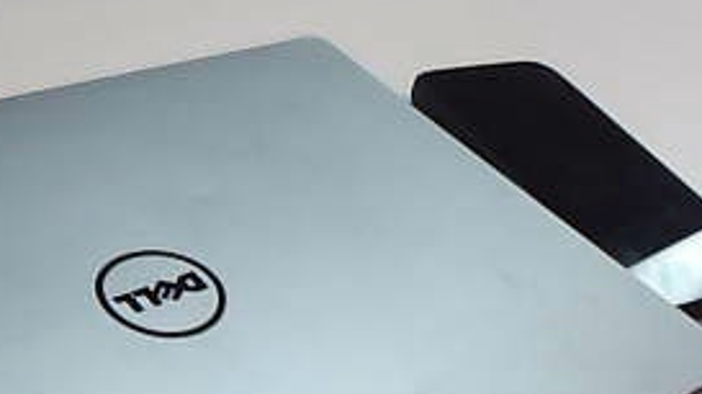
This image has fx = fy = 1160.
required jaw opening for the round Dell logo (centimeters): 4.0
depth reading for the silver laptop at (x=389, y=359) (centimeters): 35.7
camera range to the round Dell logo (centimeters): 35.9
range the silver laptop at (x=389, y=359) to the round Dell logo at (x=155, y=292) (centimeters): 7.5
